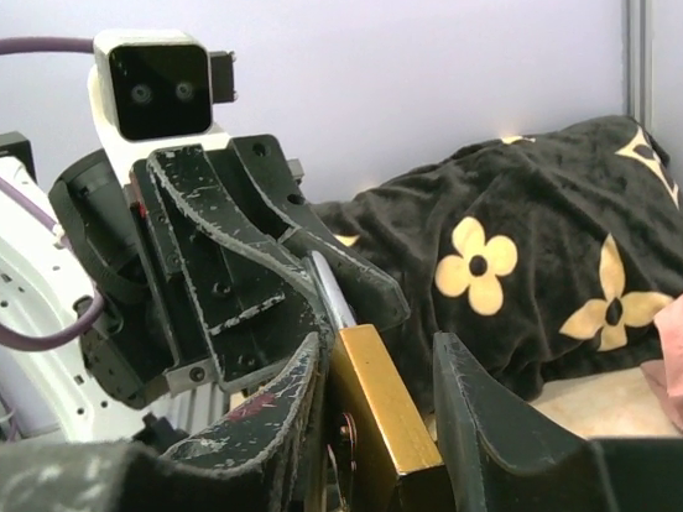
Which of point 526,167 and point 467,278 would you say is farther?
point 526,167

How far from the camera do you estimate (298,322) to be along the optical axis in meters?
0.195

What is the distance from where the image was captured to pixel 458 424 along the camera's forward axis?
0.281 ft

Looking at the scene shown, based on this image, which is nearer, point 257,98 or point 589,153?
point 589,153

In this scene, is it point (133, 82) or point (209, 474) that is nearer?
point (209, 474)

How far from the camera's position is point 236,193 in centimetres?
23.5

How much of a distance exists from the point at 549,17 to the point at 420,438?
2.659ft

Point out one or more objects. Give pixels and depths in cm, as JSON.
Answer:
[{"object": "brass padlock", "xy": [386, 396], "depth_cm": 10.3}]

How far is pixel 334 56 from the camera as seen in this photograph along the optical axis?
72.6cm

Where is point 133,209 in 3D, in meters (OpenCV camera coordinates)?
(-0.085, -0.019, 0.234)

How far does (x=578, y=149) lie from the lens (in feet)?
2.232

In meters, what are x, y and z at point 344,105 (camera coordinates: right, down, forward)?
(0.007, -0.207, 0.750)

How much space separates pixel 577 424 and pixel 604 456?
621 mm

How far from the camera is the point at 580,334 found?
61.2 centimetres

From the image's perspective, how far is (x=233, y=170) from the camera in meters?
0.239

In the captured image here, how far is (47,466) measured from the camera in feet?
0.115

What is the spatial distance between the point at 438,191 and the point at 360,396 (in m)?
0.580

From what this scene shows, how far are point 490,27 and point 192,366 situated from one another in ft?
2.274
